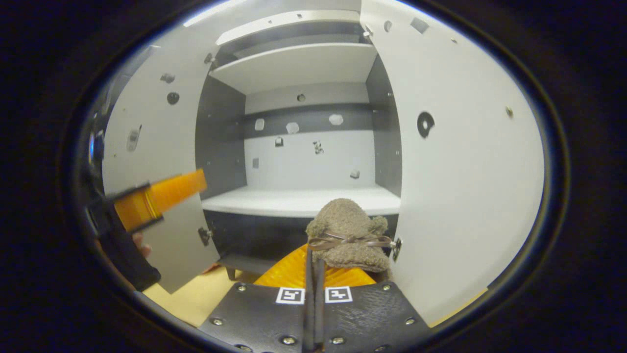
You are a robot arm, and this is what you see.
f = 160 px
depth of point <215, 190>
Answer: I'd estimate 0.406m.
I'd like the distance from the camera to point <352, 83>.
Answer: Close to 0.477m.
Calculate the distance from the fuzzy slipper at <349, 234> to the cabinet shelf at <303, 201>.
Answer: Looks like 0.267m.
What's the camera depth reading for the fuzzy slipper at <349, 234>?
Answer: 0.118m, roughly.
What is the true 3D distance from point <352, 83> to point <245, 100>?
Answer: Around 0.434m, point to point.
